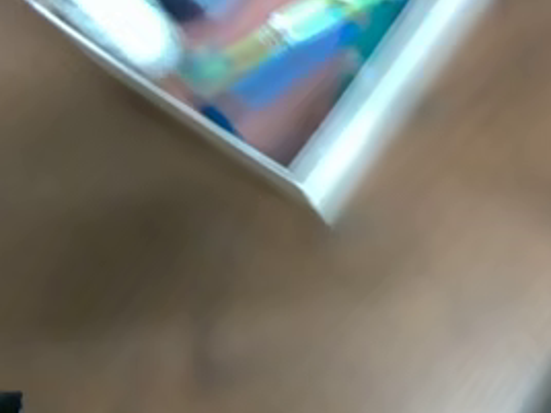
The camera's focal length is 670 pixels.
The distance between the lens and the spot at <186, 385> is 0.411 m.
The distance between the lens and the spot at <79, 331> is 0.432 m.
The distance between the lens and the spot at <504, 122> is 0.404 m.
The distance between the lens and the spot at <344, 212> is 0.413 m.
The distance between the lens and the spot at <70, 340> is 0.432 m.
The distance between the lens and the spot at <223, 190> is 0.433 m.
